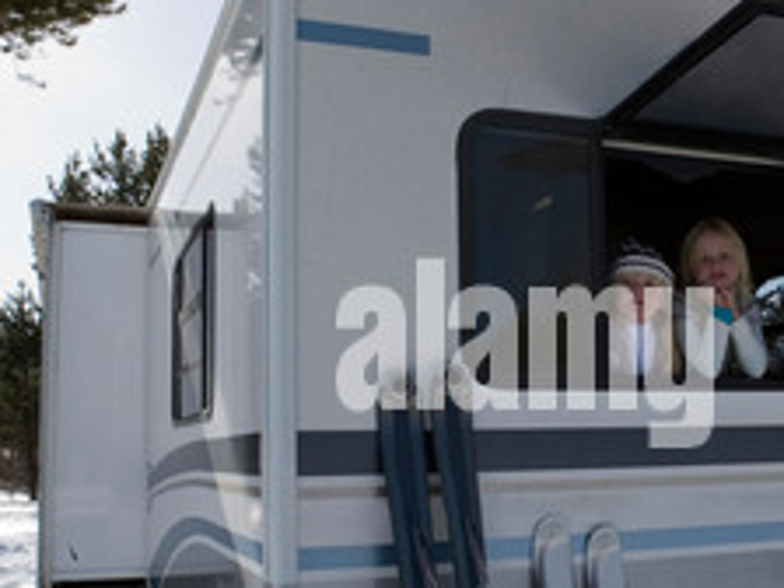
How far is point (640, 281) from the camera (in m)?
2.850
